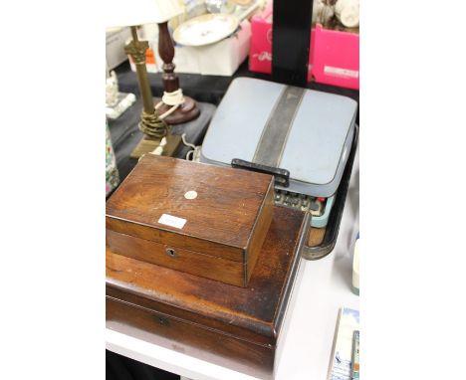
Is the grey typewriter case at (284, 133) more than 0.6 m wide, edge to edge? no
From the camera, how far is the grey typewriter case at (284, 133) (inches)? Its depth is about 54.1 in.
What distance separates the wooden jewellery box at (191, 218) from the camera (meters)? Estimated at 1.128 m.
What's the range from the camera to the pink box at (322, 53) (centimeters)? 170.6 cm, roughly.
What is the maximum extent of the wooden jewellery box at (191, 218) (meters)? Somewhere around 0.296 m.
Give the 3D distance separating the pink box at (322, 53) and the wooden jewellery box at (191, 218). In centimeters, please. Estimated: 78.5 cm.
